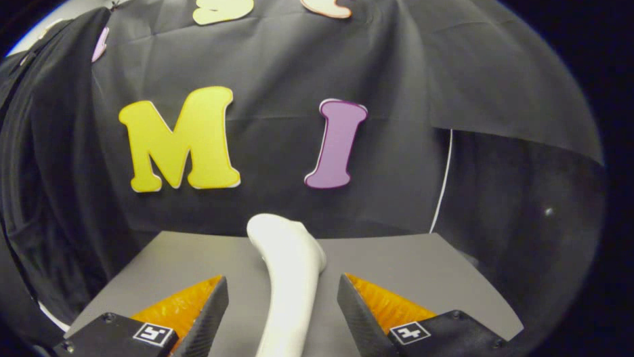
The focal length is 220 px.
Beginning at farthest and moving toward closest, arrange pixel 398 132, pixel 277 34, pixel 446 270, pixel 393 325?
pixel 398 132, pixel 277 34, pixel 446 270, pixel 393 325

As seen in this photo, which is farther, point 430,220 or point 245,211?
point 430,220

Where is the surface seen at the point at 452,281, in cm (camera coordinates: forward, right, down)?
(24.7, 20.8, 16.2)

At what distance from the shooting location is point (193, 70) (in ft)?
1.503

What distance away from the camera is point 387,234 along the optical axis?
0.724 m

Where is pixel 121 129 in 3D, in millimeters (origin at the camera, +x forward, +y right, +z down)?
(435, -541, -186)

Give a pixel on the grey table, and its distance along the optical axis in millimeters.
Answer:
[408, 265], 292 millimeters

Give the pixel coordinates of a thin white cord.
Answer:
[444,182]

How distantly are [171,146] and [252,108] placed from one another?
0.797 feet

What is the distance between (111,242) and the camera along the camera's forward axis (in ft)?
0.585

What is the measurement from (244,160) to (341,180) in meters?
0.296

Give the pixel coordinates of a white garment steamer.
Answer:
[285, 299]

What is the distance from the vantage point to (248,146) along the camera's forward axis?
55.2cm

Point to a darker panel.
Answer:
[524,218]

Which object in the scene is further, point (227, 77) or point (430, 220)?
point (430, 220)

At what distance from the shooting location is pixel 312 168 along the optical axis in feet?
2.071

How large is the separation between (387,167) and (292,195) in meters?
0.306

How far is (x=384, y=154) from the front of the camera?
2.158ft

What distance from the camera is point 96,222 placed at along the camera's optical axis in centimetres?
15.7

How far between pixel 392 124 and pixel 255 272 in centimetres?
58.7

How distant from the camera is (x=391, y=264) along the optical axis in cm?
29.7

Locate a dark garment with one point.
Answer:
(19, 171)
